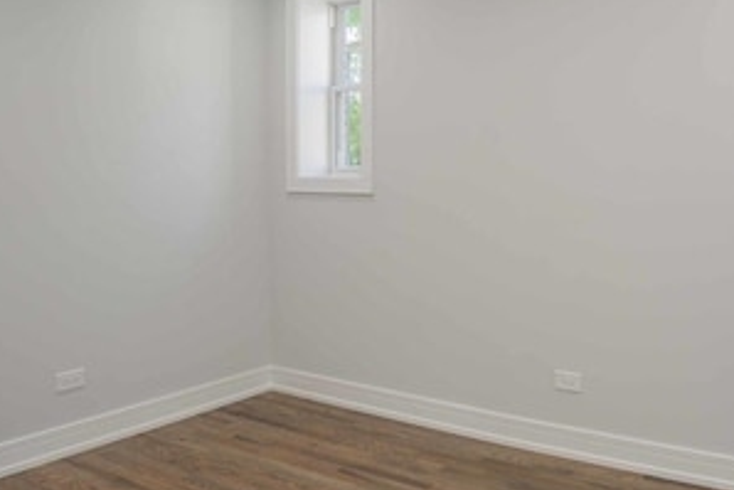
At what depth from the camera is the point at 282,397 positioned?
4596mm

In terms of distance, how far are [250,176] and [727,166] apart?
2966mm

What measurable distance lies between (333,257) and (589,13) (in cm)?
214

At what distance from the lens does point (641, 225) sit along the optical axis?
2.97 metres

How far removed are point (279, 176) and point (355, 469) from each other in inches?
77.5

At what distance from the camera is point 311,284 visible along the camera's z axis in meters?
4.50

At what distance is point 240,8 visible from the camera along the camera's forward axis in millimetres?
4438

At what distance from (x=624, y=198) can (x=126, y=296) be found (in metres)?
2.71

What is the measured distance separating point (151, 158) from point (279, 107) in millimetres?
823

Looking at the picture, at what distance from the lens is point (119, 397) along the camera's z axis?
13.6ft

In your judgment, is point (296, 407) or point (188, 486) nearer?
point (188, 486)

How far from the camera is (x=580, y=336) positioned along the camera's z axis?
324cm

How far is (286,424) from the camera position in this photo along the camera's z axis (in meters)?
4.11

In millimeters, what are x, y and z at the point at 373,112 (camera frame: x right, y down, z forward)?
(62, -780, 4017)

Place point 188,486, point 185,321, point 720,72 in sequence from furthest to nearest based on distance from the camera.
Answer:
point 185,321
point 188,486
point 720,72

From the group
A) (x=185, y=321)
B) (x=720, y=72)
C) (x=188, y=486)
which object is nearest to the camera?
(x=720, y=72)

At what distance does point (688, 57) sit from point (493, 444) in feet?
7.12

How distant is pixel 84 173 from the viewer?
12.9 feet

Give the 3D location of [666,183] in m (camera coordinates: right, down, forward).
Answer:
(1.35, -0.27, 2.86)

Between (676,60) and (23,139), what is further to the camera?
(23,139)

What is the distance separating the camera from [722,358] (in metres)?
2.77

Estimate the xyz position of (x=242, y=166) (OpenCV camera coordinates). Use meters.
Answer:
(-0.72, -0.51, 4.57)
